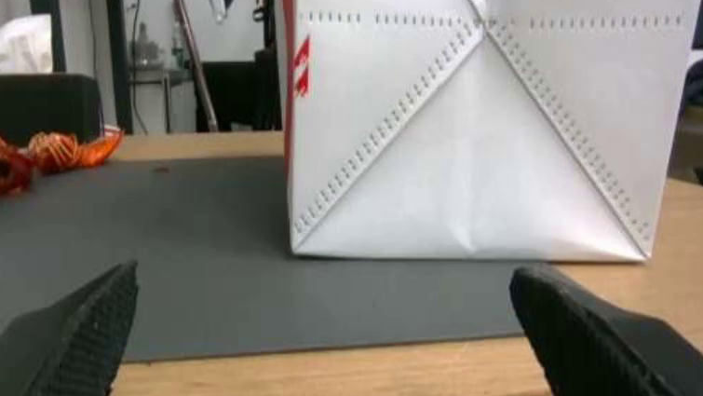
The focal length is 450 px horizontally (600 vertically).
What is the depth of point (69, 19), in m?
0.990
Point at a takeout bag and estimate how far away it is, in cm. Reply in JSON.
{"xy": [469, 106], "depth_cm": 23.3}
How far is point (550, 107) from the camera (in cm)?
22.9
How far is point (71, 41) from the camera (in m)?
0.999
